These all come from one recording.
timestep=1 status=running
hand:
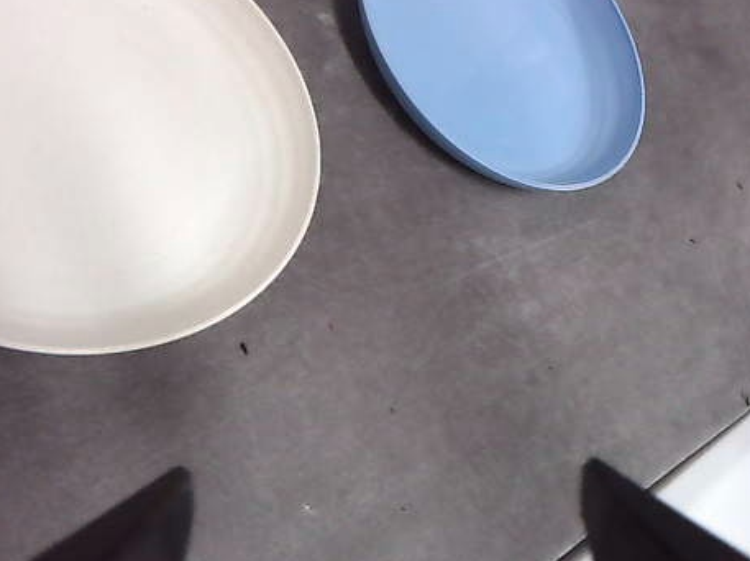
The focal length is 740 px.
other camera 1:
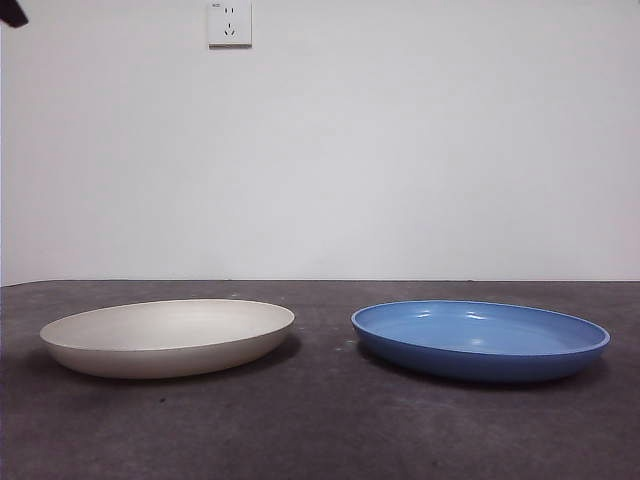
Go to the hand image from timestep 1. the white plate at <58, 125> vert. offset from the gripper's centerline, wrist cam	Up 1.3 inches
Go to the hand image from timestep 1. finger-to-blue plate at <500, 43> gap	15.4 inches
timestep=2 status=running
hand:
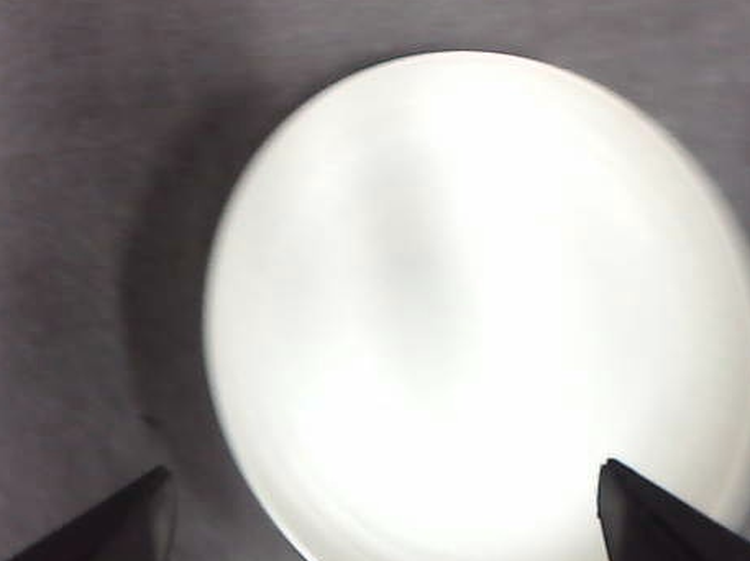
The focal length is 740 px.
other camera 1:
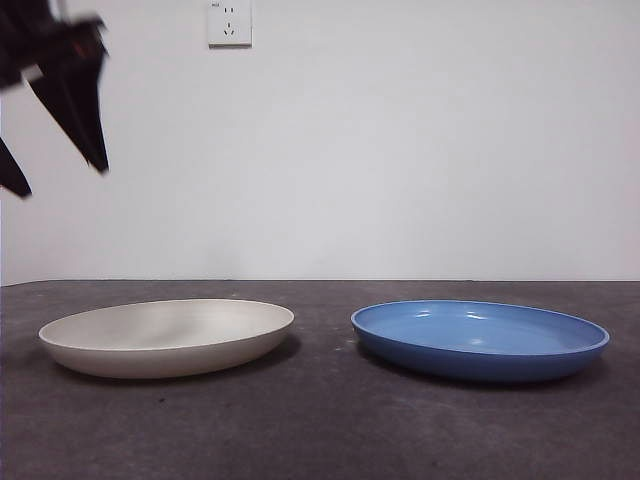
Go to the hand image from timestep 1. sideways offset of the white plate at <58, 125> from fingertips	Left 5.4 inches
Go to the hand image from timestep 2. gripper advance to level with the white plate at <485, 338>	6.2 inches
